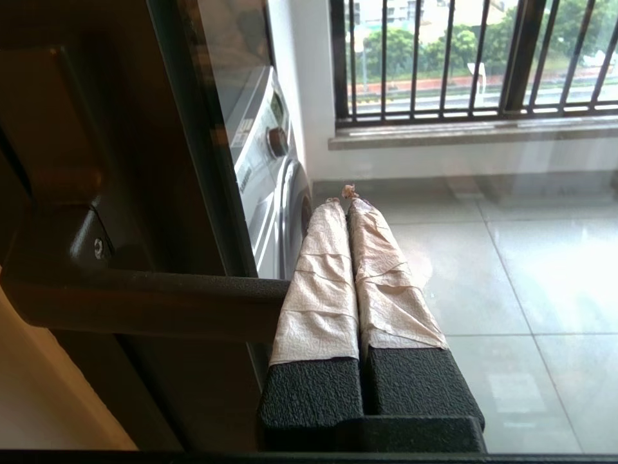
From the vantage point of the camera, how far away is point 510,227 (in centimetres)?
183.7

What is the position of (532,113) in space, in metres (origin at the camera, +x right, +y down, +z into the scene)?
(1.078, -0.574, 2.021)

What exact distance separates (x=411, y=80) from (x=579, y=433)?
1591 mm

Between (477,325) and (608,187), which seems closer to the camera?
(477,325)

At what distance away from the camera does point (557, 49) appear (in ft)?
6.171

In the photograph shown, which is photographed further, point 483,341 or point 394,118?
point 394,118

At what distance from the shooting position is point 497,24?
1.851 meters

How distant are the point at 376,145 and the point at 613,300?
45.49 inches

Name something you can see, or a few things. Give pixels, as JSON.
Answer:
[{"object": "dark bar handle", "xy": [152, 299]}]

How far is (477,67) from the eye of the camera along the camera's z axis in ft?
6.439

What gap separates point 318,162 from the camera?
6.726 feet

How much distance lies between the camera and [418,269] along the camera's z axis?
1672 millimetres

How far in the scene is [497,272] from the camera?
1628mm

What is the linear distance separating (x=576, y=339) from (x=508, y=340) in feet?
0.707

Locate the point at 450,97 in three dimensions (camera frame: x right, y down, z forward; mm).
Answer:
(691, -656, 2052)

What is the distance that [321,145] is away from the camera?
2.071 m

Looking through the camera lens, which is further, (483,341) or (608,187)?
(608,187)

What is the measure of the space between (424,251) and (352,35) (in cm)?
102.6
